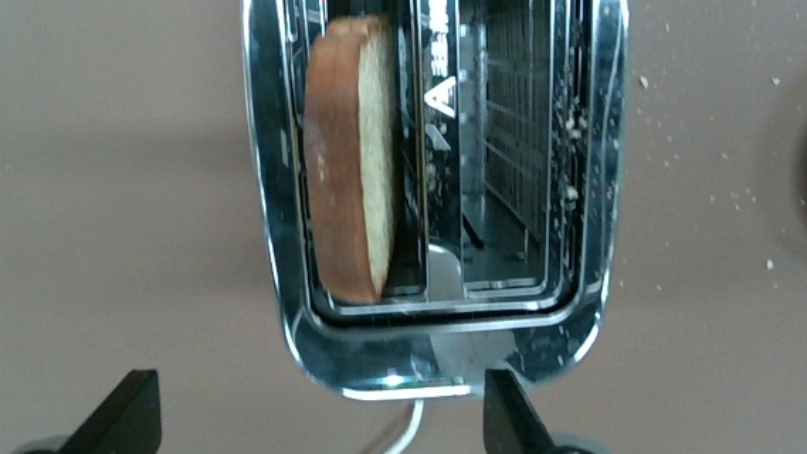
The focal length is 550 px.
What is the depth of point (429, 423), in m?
0.47
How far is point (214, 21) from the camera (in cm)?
38.4
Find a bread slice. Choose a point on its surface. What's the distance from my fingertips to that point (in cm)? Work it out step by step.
Where the fingertips would meet: pixel (323, 381), depth: about 16.4 cm
Bread slice: pixel (351, 97), depth: about 17.4 cm
Ahead = object depth - fingertip depth = 17.4 - 16.4 = 1.0 cm
Right of the fingertips: about 0.8 cm
Down from the fingertips: about -8.6 cm
Total distance = sqrt(ahead^2 + right^2 + down^2) = sqrt(1.0^2 + 0.8^2 + (-8.6)^2) = 8.7 cm
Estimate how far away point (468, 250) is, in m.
0.27
